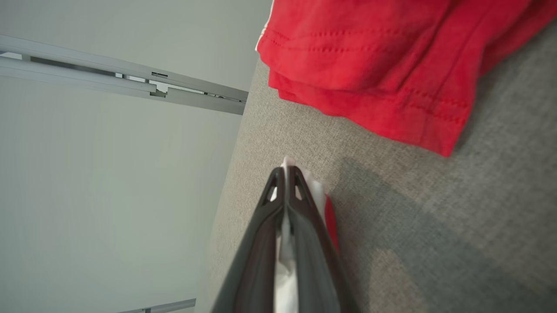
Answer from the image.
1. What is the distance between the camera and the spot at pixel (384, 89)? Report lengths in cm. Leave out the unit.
7
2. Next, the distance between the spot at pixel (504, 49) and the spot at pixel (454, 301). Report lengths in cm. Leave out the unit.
9
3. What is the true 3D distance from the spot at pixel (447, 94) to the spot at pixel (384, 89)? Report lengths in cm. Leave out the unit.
2
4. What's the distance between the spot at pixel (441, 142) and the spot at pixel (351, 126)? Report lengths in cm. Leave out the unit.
6
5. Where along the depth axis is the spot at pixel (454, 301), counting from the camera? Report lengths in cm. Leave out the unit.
8
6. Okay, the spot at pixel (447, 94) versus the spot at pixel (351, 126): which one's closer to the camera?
spot at pixel (447, 94)
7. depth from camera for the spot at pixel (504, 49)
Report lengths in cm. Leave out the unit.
6
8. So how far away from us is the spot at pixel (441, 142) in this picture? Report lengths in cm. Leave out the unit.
7
